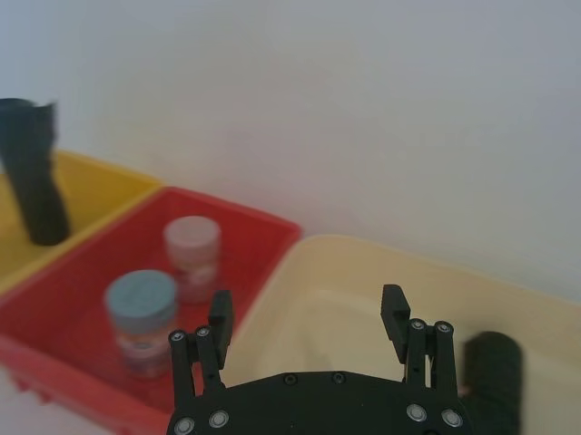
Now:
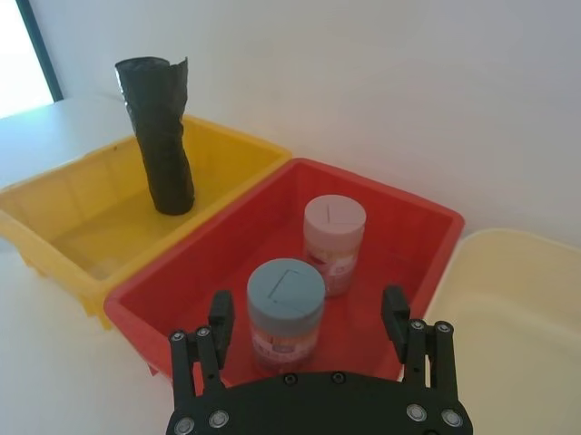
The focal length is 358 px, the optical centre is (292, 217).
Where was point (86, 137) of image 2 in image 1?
out of view
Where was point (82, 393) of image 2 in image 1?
out of view
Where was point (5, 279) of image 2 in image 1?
out of view
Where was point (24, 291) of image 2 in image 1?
out of view
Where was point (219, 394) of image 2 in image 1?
on the gripper
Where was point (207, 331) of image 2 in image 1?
on the gripper
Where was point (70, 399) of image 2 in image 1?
out of view
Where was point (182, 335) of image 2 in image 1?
on the gripper
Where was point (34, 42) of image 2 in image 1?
out of view
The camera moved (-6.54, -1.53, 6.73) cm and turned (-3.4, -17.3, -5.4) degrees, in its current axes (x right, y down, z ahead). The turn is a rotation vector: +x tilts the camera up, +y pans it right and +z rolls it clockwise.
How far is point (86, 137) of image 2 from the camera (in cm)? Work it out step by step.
Same point in image 1: out of view, so can't triangulate
Depth ≈ 54.3 cm
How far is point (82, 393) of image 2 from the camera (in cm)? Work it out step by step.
Same point in image 1: out of view, so can't triangulate
Depth ≈ 24.9 cm
